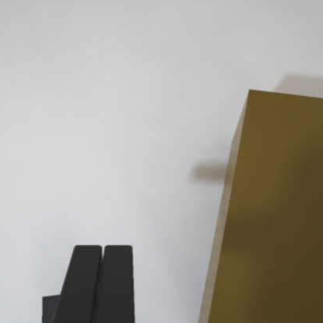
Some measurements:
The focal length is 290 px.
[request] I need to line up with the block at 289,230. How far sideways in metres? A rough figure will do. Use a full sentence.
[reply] Measured sideways from the fingers, the position of the block at 289,230 is 0.08 metres right.
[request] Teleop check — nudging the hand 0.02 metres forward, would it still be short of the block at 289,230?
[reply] No.
